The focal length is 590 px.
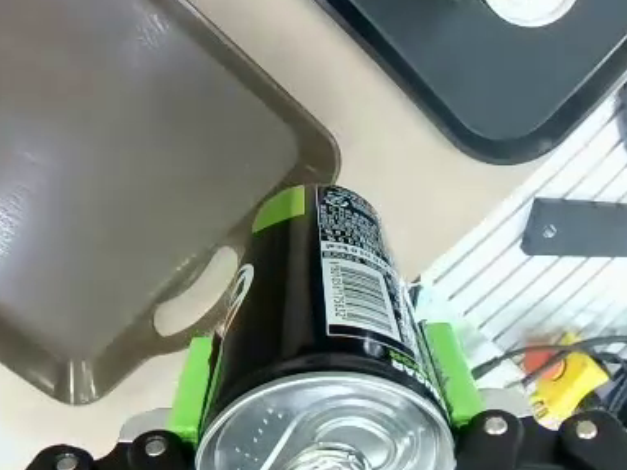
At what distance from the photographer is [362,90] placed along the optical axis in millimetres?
358

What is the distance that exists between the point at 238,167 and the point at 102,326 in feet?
0.53

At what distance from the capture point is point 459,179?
0.40m

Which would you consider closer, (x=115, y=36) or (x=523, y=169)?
(x=115, y=36)

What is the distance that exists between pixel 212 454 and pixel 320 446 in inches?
0.83

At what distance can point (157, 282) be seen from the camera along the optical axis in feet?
1.31

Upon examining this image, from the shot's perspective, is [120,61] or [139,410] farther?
[139,410]

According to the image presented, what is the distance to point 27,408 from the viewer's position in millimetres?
452

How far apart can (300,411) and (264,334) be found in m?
0.02

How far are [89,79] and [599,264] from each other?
0.59 meters

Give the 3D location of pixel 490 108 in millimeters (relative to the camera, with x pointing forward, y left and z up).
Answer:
(372, -117, 81)

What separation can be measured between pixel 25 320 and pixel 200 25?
252 mm

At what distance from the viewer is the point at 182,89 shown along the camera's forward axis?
1.108ft

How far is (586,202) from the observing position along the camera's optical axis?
0.60m

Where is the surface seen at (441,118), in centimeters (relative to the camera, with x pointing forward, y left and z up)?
(36.3, -8.1, 7.2)

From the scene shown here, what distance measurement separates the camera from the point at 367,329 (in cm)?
12.1

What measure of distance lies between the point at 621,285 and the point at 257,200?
1.711 feet

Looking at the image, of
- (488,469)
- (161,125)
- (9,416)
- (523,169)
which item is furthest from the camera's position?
(9,416)

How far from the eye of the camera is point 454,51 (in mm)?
351

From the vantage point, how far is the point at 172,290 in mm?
405

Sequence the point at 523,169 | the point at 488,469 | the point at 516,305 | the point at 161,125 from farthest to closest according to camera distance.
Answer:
1. the point at 516,305
2. the point at 523,169
3. the point at 161,125
4. the point at 488,469

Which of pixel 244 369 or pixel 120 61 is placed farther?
pixel 120 61

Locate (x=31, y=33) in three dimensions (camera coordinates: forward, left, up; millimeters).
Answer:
(308, 166, 117)
